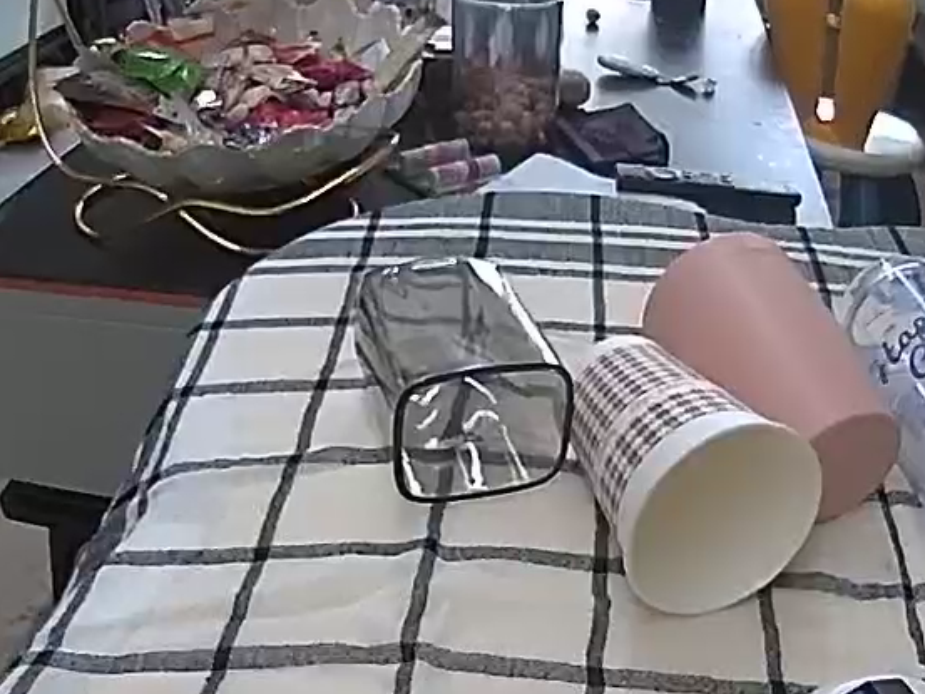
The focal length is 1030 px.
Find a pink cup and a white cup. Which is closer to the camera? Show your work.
Pink cup: at (731, 308), depth ≈ 38.2 cm
White cup: at (705, 489), depth ≈ 31.4 cm
Compare the depths: 31.4 < 38.2
Closer to the camera: white cup
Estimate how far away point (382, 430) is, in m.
0.418
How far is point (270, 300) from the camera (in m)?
0.503
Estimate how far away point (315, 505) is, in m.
0.381
